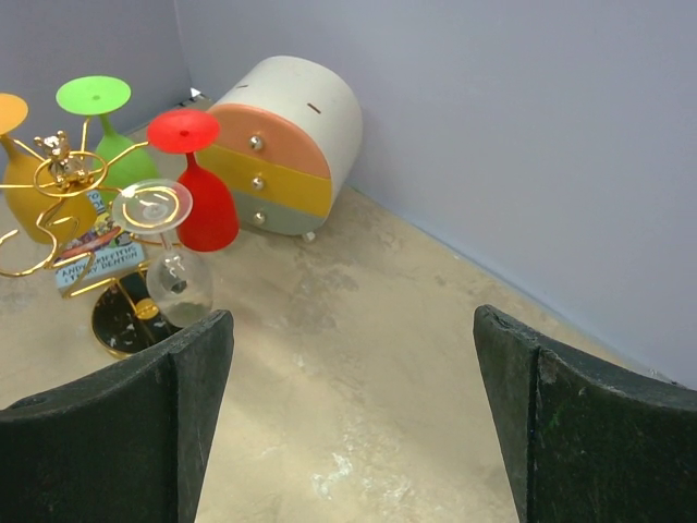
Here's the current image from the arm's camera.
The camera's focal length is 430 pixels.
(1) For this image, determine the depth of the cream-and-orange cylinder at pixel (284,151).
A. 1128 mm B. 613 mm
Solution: B.
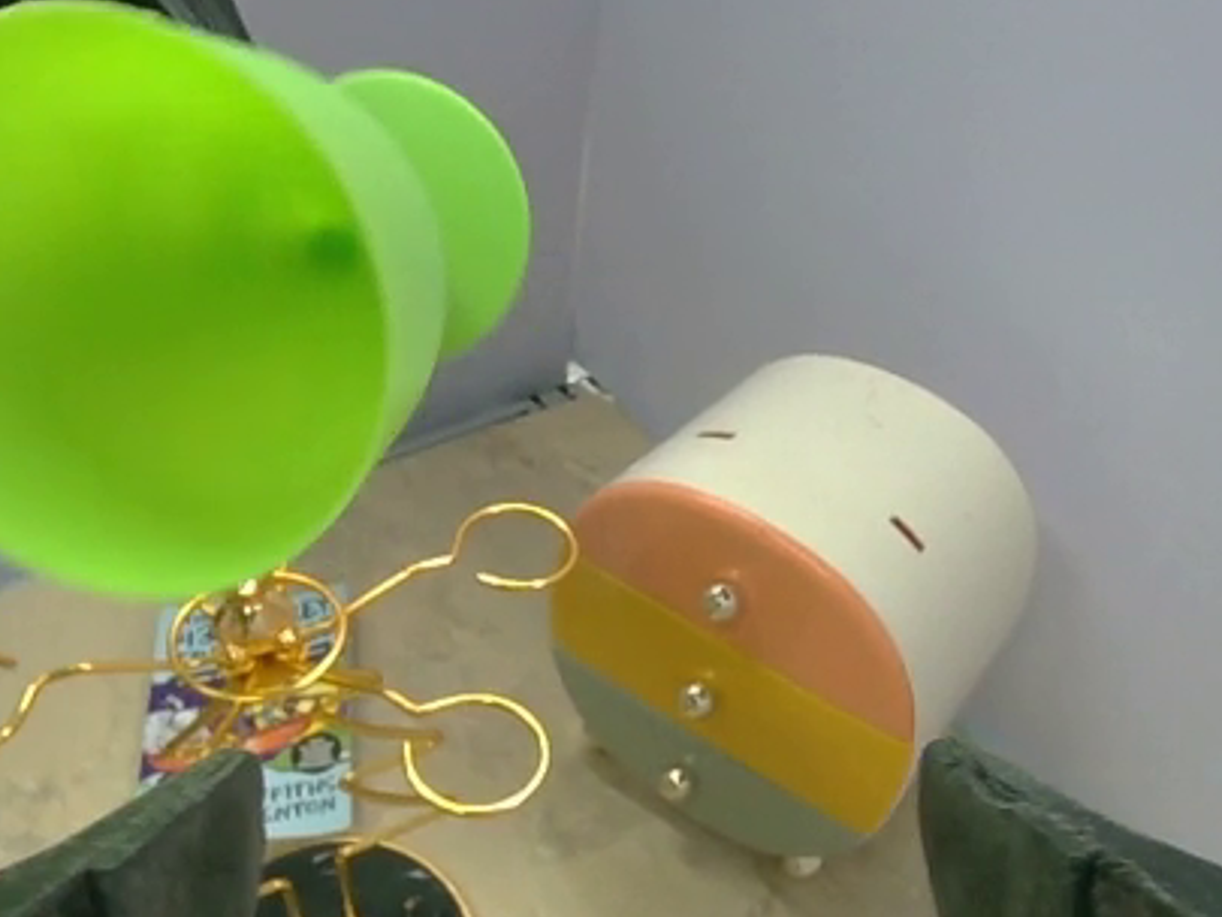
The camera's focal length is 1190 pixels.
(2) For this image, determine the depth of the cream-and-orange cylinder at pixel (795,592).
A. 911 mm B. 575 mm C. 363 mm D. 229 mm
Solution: B.
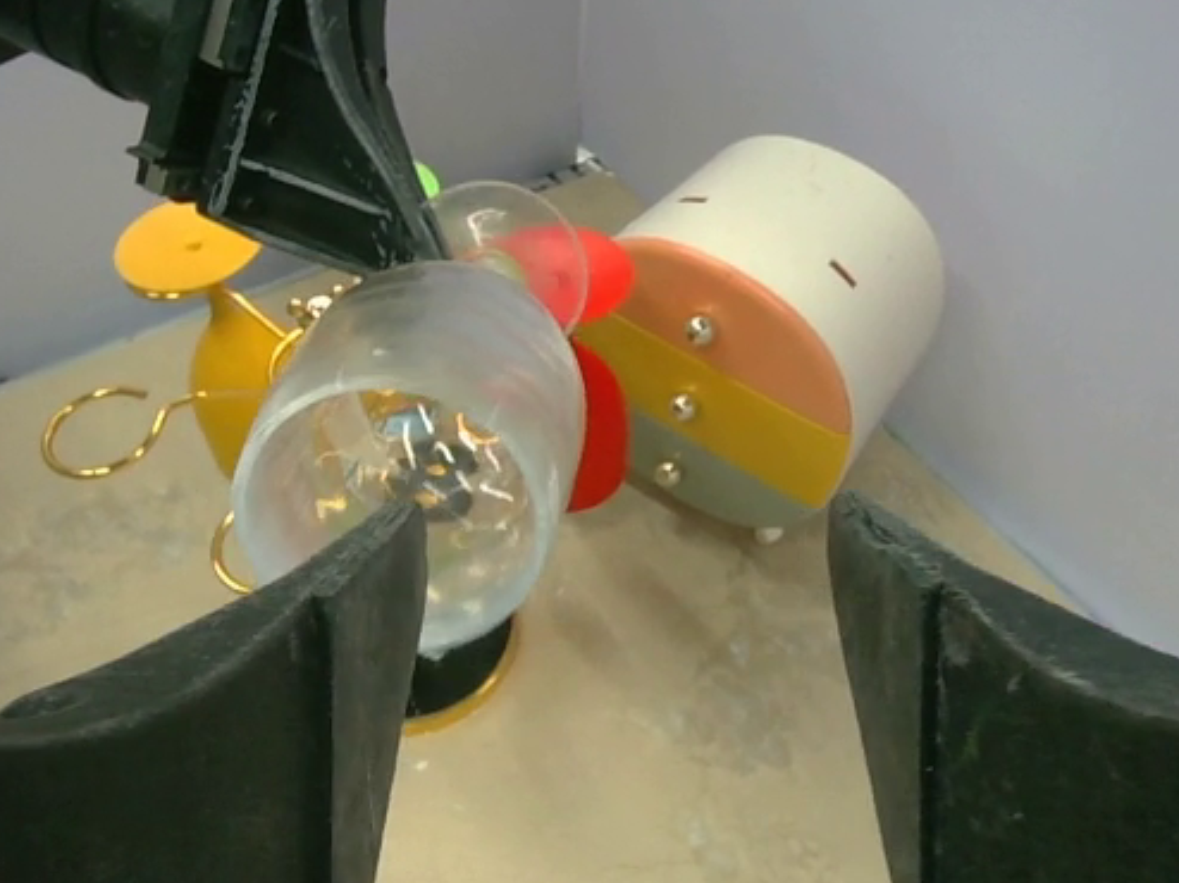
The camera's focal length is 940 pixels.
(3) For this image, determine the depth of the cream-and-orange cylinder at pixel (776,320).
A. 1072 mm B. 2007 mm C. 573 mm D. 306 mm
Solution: C.
